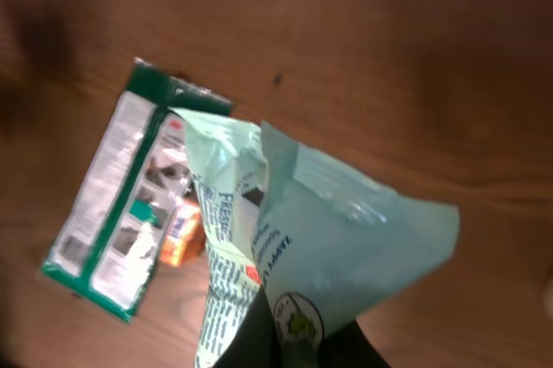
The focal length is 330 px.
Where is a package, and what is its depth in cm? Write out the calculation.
Position in the image: (100, 261)
Edge pixels: (84, 295), (184, 82)
Size in the image = sqrt((184 - 84)^2 + (295 - 82)^2) = 235 px
Physical size: about 29.8 cm
Distance = focal length * physical size / size in the image = 330 * 29.8 / 235 = 41.8 cm
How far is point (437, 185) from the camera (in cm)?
37.1
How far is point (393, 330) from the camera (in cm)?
37.4
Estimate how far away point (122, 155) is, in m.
0.415
